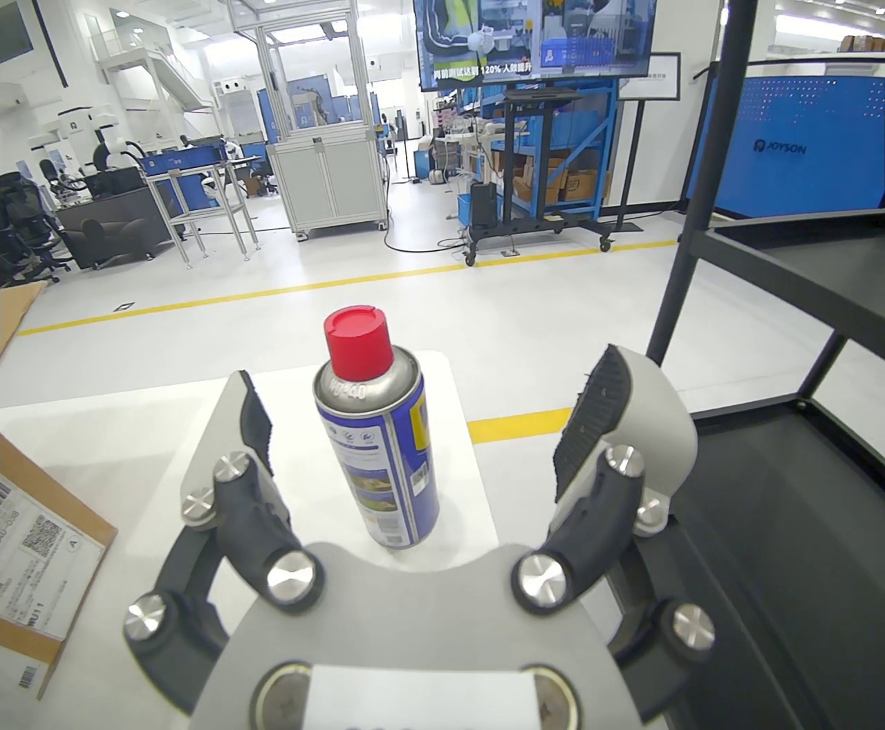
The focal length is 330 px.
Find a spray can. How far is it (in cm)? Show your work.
Position in the image: (375, 442)
Endpoints: (326, 433), (428, 421)
Span in the image = √((428 − 326)² + (433 − 421)²) = 103 px
True span ≈ 5.7 cm
Depth = focal length × true span / span in the image = 330 × 5.7 / 103 = 18.3 cm
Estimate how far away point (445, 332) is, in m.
1.703
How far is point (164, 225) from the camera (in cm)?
349.4
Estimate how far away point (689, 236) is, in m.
0.356
